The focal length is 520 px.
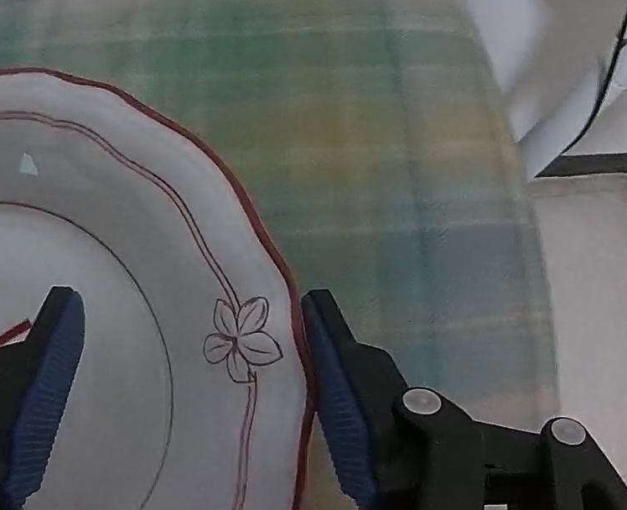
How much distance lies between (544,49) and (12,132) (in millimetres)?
625

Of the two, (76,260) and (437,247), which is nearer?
(76,260)

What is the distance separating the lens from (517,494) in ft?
0.26

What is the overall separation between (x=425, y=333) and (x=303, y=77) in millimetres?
91

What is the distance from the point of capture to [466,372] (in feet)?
0.48

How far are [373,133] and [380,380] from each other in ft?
0.31

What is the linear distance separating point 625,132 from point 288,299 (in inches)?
37.96

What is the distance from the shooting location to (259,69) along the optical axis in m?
0.17

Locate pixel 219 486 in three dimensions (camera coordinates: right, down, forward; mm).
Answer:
(-18, 52, 106)

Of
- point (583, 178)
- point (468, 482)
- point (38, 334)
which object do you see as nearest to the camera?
point (468, 482)

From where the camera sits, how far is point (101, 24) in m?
0.17

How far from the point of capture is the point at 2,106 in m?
0.11

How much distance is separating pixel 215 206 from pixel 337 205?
0.05m

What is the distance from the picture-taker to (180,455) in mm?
115

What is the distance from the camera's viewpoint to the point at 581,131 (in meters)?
0.42

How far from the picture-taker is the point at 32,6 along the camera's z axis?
0.545 feet

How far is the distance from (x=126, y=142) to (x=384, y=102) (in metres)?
0.09

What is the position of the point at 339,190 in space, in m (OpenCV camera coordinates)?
(0.008, -0.019, 0.157)

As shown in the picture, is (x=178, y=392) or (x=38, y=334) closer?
(x=38, y=334)

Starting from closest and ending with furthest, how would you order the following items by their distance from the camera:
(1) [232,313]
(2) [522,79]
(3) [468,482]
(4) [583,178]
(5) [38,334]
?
(3) [468,482], (5) [38,334], (1) [232,313], (2) [522,79], (4) [583,178]

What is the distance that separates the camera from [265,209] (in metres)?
0.15

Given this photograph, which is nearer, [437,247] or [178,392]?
[178,392]

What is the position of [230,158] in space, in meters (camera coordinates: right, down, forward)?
(-0.026, -0.030, 0.156)
